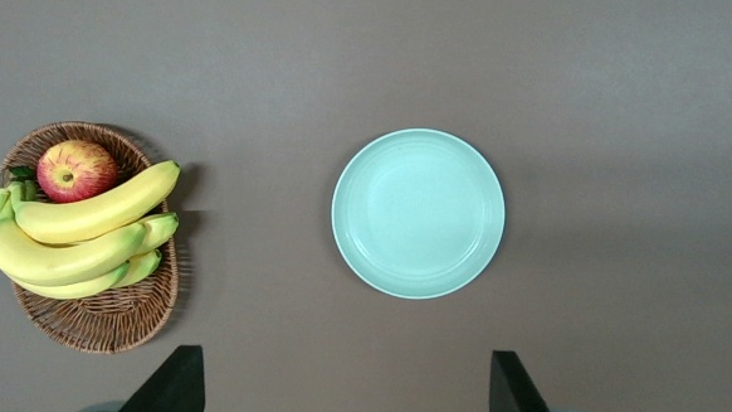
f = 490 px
Aiming the tool tip at the pale mint-green plate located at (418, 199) without moving forward requires 0.056 metres right and 0.018 metres up.
The pale mint-green plate lies ahead of the gripper tips, along the gripper axis, by 0.418 metres.
